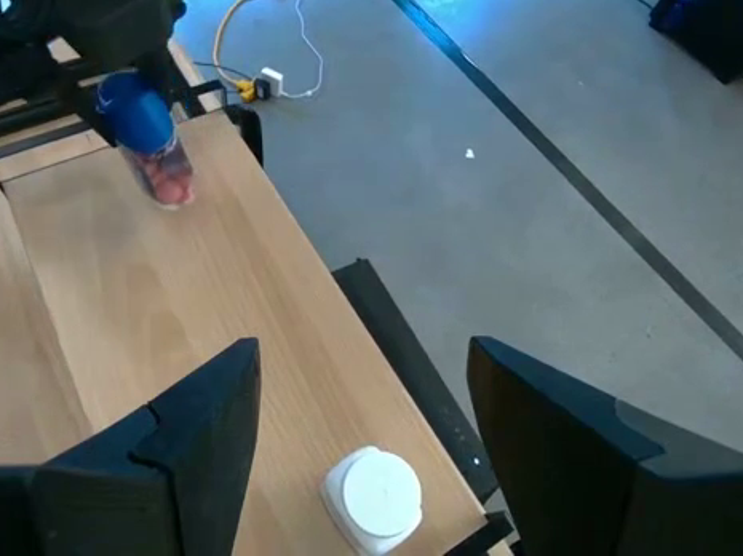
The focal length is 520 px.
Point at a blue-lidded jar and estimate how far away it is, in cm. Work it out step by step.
Pixel: (130, 103)
Opposite edges: (123, 153), (173, 125)
Size in pixels = √((173 − 123)² + (153 − 125)²) = 57 px
Actual size ≈ 3.9 cm
Depth = focal length × actual size ÷ size in pixels = 520 × 3.9 ÷ 57 = 35.6 cm
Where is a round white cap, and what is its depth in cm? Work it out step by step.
Pixel: (382, 494)
Opposite edges: (342, 494), (421, 494)
Size in pixels = 421 − 342 = 79 px
Actual size ≈ 3.8 cm
Depth = focal length × actual size ÷ size in pixels = 520 × 3.8 ÷ 79 = 25.0 cm
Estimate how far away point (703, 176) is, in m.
1.875
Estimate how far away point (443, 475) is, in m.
0.341
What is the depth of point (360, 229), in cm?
163.2
